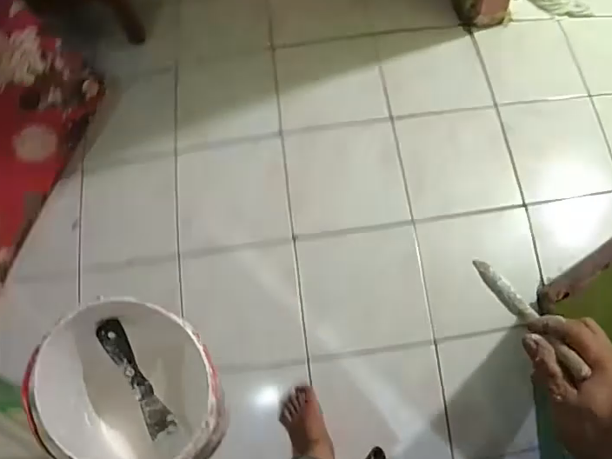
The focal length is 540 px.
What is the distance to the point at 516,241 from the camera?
1.24 meters

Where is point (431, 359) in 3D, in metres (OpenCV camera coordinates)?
(0.284, 0.295, 1.166)

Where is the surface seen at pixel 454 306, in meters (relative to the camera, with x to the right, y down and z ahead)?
(0.343, 0.179, 1.203)

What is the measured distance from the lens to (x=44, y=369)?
0.46m

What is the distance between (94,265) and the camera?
52.43 inches

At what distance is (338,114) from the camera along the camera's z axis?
54.22 inches

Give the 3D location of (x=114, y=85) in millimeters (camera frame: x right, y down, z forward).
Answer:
(-570, -425, 1474)

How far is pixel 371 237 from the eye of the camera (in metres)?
1.28

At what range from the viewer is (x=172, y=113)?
142.8cm

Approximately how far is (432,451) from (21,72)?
1.34 metres

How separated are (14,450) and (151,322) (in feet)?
1.20

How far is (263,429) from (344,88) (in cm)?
89.1

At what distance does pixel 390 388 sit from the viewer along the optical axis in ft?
3.75

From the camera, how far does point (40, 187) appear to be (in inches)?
51.88

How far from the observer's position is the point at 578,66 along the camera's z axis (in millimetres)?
1335
